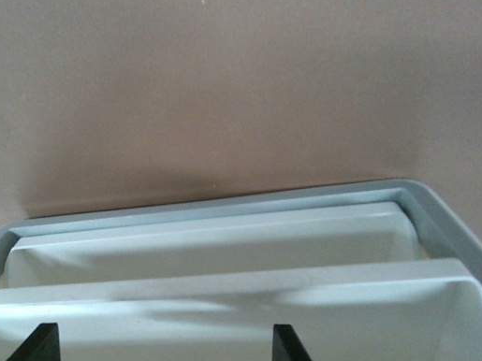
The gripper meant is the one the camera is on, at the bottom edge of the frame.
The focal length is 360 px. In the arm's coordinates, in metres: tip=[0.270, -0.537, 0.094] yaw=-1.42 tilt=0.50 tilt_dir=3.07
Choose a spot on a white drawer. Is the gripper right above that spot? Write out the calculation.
White drawer: at (196, 297)
Spot straight below the gripper: (170, 324)
Error right in the picture ≈ 0.012 m
Error up in the picture ≈ 0.019 m
Picture right, in the arm's axes = (cos(yaw), sin(yaw)) = (cos(-1.42), sin(-1.42)) = (0.150, -0.989)
Picture up, in the arm's axes = (-sin(yaw), cos(yaw)) = (0.989, 0.150)
Move = error right · picture right + error up · picture up = 0.012 · (0.150, -0.989) + 0.019 · (0.989, 0.150) = (0.021, -0.009) m
Goal = tip + move = (0.270, -0.537) + (0.021, -0.009) = (0.291, -0.546) m
Length of the move = √(0.021² + (-0.009)²) = 0.023 m
Lined up (within 0.02 m)? 0.023 ≥ 0.02, so no
